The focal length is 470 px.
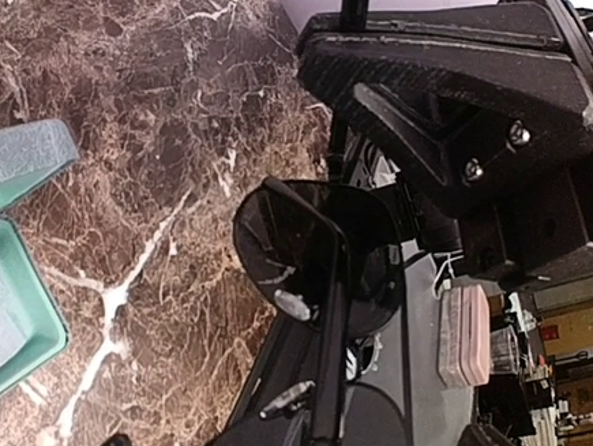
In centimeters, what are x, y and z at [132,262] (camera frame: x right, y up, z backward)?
(-9.3, -2.3, -25.5)

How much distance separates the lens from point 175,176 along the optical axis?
11.85 inches

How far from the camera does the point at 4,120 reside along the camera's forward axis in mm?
201

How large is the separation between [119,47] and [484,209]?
0.822ft

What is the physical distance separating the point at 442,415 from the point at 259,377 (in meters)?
0.421

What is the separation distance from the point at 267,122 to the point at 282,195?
0.275 m

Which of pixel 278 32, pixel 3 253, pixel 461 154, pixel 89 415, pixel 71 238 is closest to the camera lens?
pixel 461 154

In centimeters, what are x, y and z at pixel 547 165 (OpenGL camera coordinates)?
(7.5, 1.7, -12.6)

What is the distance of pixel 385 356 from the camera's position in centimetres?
50.0

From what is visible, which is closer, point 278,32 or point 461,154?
point 461,154

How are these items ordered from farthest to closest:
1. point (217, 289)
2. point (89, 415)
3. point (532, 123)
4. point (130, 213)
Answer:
point (217, 289)
point (130, 213)
point (89, 415)
point (532, 123)

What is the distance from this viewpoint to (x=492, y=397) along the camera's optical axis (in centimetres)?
307.3

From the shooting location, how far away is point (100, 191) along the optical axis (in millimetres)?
246

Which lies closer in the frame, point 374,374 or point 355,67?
point 355,67

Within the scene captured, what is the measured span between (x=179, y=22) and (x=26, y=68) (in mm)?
156

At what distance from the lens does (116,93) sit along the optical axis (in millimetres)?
272

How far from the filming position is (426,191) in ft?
0.485

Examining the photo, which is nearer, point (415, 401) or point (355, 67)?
point (355, 67)

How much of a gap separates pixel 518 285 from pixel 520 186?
0.113ft

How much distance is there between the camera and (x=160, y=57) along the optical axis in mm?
315

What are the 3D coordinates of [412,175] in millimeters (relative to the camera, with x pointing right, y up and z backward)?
(37, 15, -145)

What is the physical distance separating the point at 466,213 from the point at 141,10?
0.276m

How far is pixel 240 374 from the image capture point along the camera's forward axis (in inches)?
12.03
